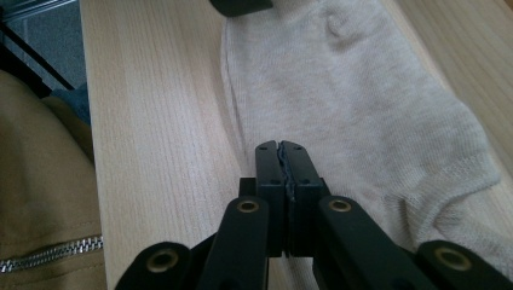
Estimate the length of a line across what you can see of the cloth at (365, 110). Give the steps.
Actual size ≈ 13.1 cm
Edge pixels: (222, 37), (498, 179)
Size in pixels = √((498 − 222)² + (179 − 37)²) = 310 px
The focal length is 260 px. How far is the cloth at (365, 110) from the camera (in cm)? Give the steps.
Distance from the camera = focal length × actual size ÷ size in pixels = 260 × 13.1 ÷ 310 = 11.0 cm
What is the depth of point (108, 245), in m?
0.115
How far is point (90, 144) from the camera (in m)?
0.174
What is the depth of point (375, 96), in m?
0.109
